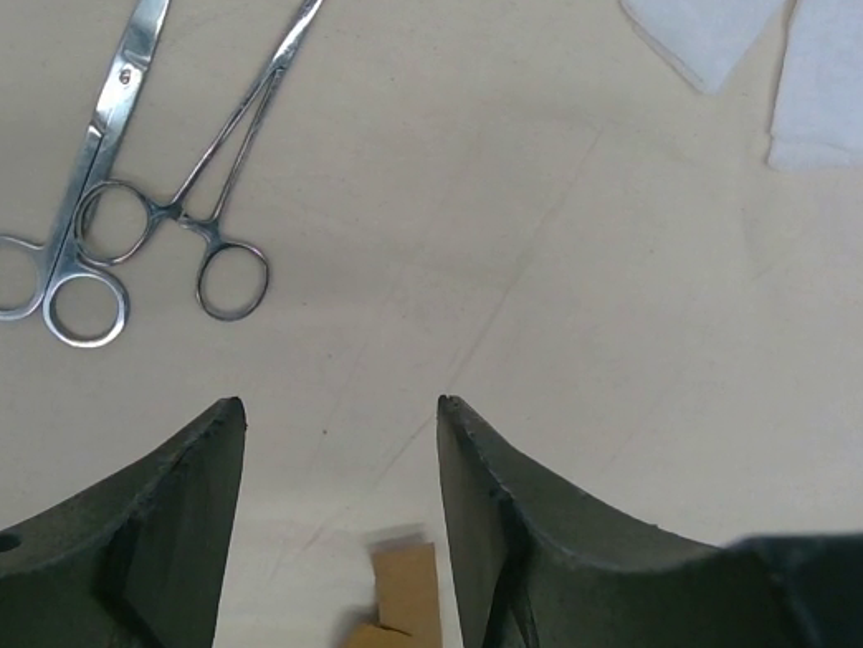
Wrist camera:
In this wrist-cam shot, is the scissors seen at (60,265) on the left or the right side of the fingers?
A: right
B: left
B
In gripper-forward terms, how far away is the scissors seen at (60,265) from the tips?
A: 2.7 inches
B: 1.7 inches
A
